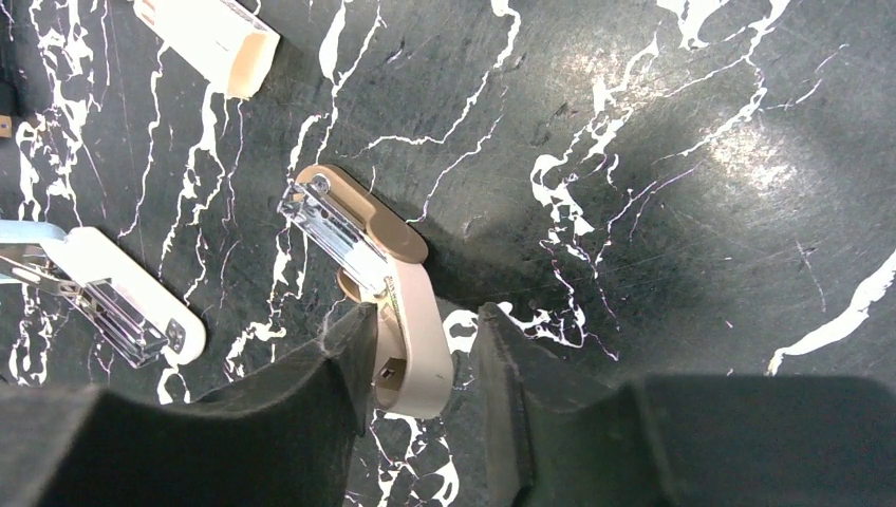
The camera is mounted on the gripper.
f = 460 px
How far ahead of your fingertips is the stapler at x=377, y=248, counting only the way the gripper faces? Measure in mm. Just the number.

29

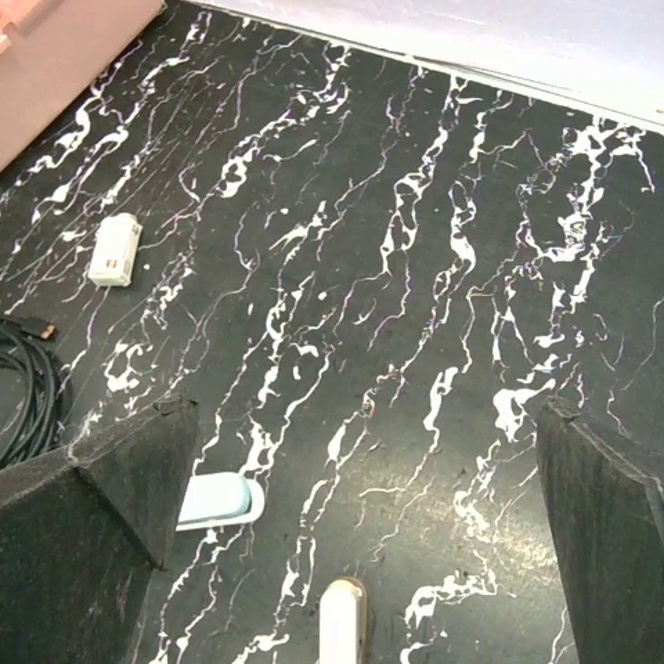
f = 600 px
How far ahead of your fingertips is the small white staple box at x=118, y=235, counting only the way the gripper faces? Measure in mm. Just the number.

306

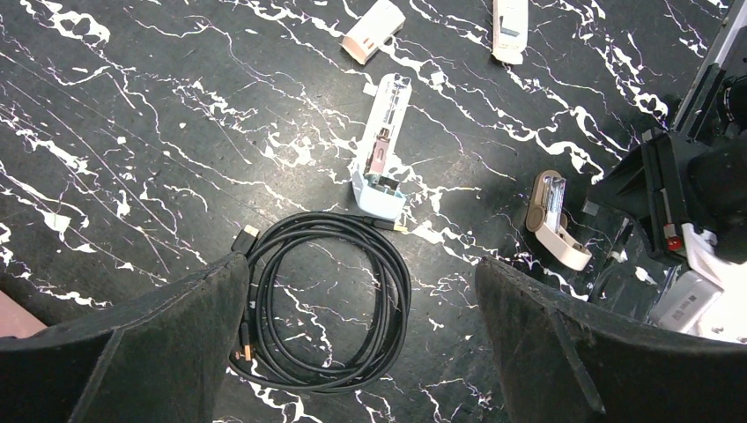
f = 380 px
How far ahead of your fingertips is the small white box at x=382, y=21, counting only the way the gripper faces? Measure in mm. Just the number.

265

